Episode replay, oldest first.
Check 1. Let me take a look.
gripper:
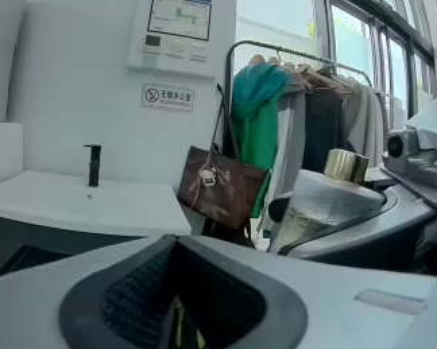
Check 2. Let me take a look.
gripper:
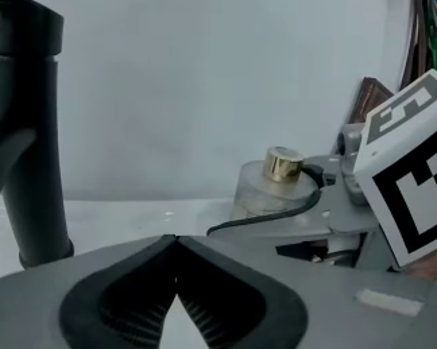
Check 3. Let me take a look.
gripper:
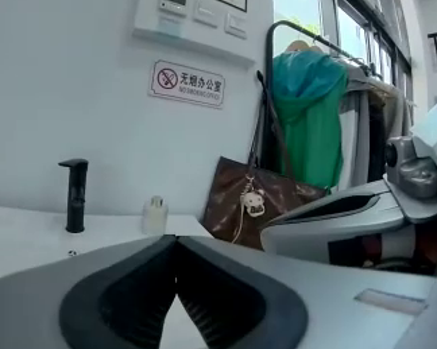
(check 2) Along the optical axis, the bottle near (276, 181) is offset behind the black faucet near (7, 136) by 4.4 inches.
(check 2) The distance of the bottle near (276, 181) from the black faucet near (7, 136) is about 6.7 inches.
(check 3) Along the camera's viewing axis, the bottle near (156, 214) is 19.4 inches out.
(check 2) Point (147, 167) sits 8.5 inches from the camera.
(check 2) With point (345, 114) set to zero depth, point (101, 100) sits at -6.1 inches.
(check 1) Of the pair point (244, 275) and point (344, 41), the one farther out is point (344, 41).
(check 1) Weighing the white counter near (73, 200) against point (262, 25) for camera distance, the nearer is the white counter near (73, 200).
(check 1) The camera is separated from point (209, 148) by 38.5 inches.
